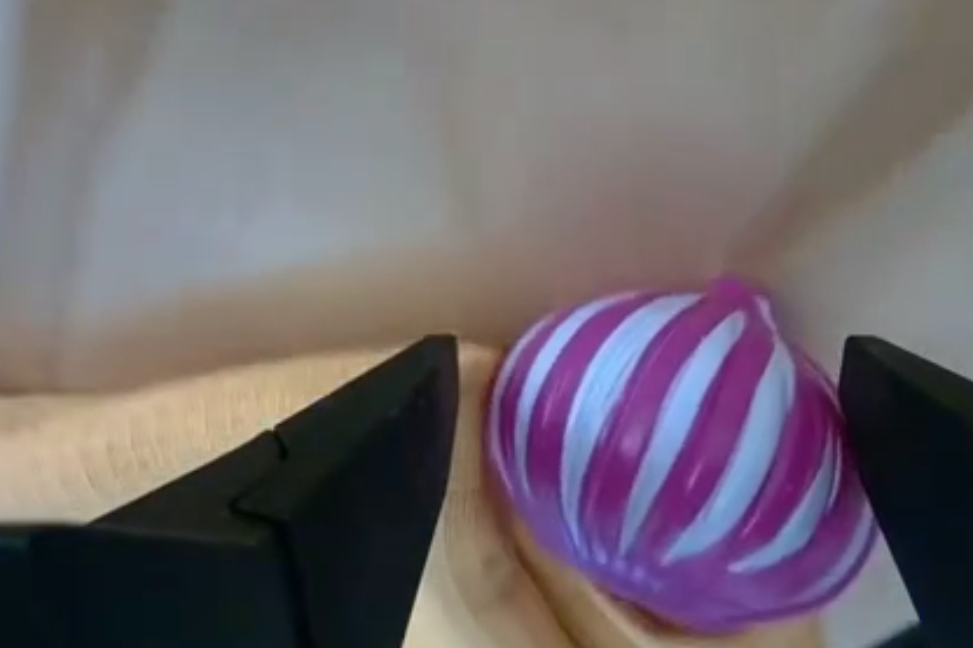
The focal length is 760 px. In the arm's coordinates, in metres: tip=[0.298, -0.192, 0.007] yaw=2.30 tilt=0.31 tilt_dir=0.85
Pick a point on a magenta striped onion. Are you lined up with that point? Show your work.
Magenta striped onion: pixel (672, 462)
Spot straight below the gripper: (667, 377)
Error right in the image: about 0.000 m
Error up in the image: about -0.001 m
Image right, in the arm's axes = (cos(yaw), sin(yaw)) = (cos(2.30), sin(2.30)) = (-0.666, 0.746)
Image up, in the arm's axes = (-sin(yaw), cos(yaw)) = (-0.746, -0.666)
Move = error right * image right + error up * image up = 0.000 * (-0.666, 0.746) + (-0.001) * (-0.746, -0.666) = (0.001, 0.001) m
Target = tip + move = (0.298, -0.192) + (0.001, 0.001) = (0.299, -0.191) m
Distance to move = sqrt(0.001^2 + 0.001^2) = 0.001 m
Lined up (within 0.02 m)? 0.001 < 0.02, so yes
